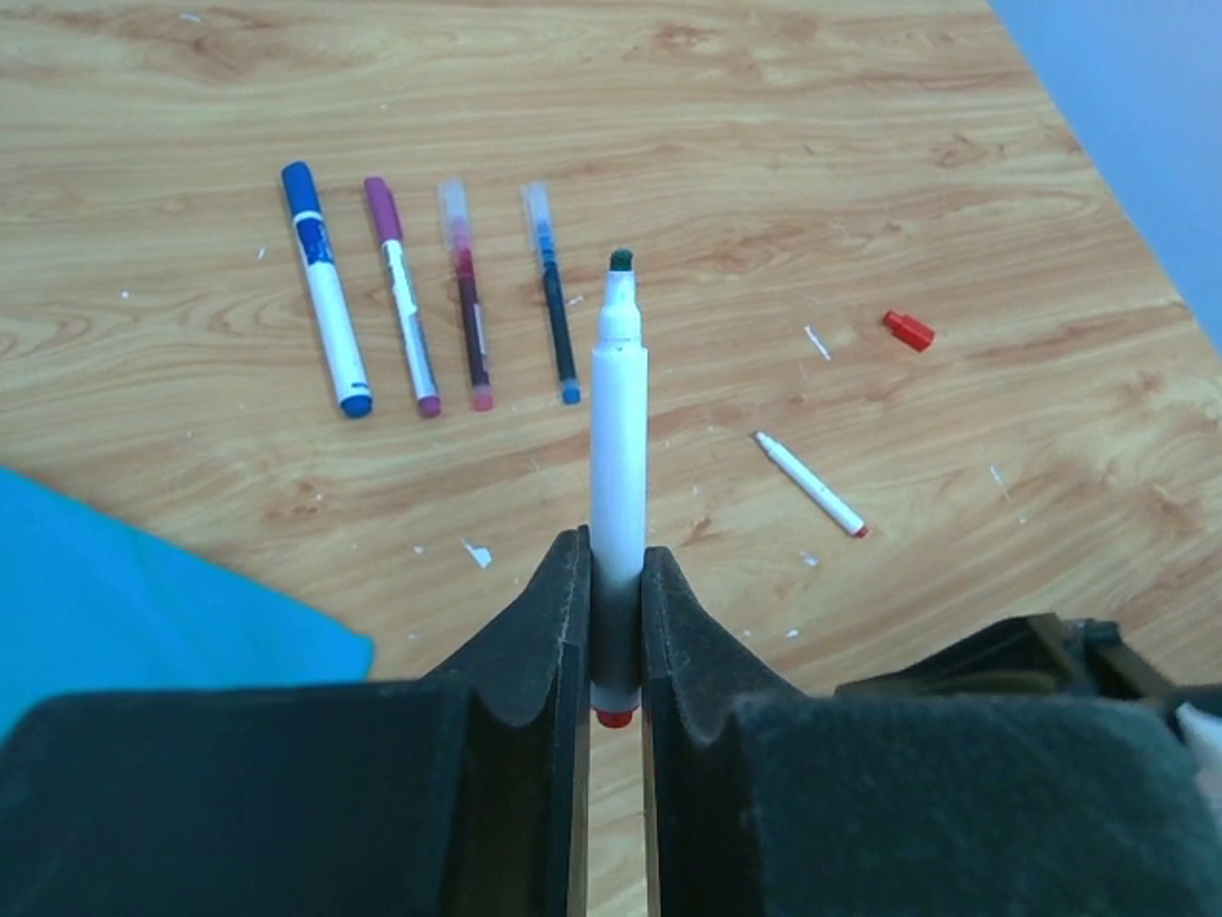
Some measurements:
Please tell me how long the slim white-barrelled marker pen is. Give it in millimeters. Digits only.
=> 79
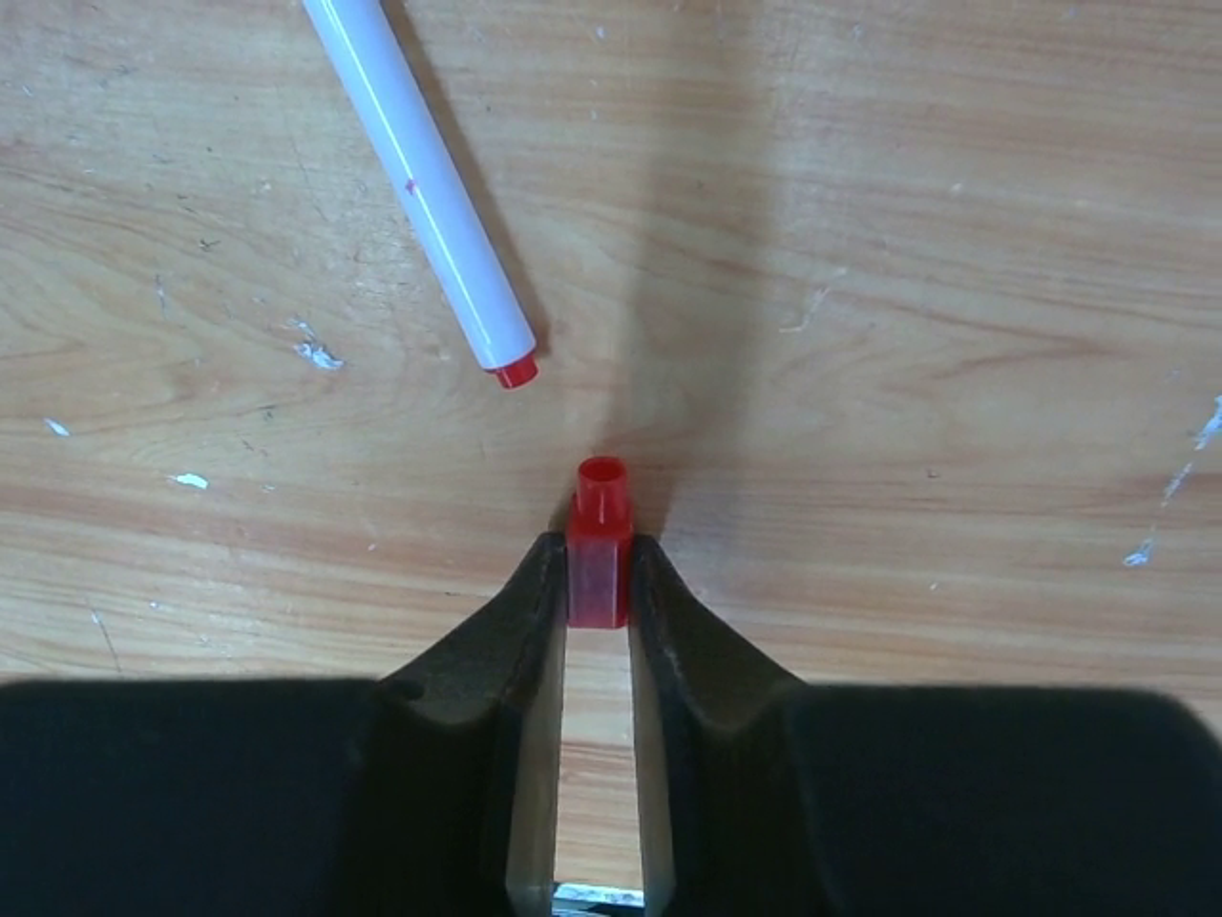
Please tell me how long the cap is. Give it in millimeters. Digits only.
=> 34
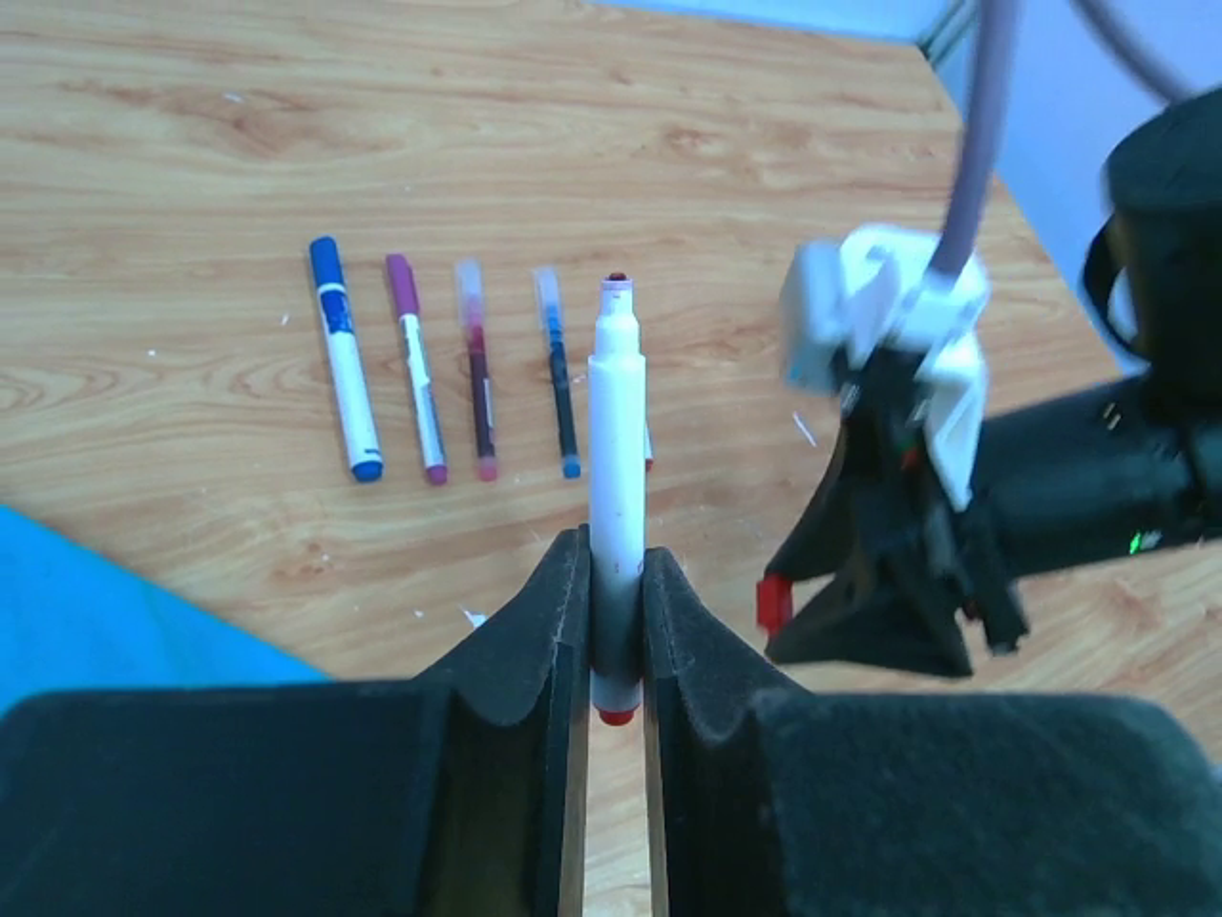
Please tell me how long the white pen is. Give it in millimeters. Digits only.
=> 77
